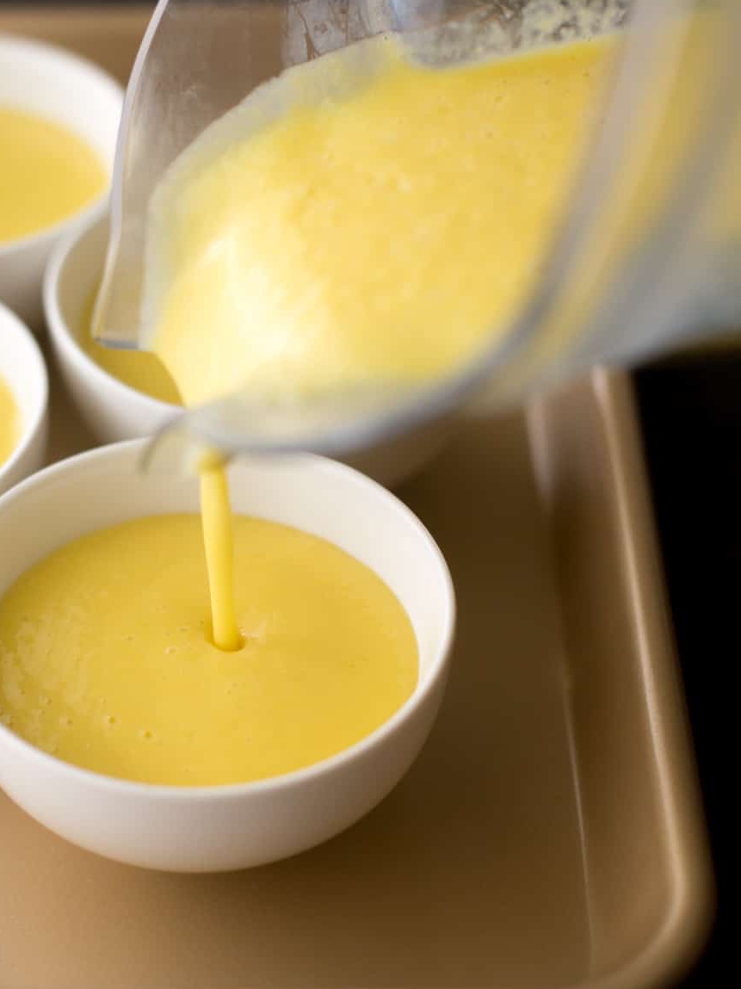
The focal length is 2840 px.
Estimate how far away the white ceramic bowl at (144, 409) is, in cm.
67.4
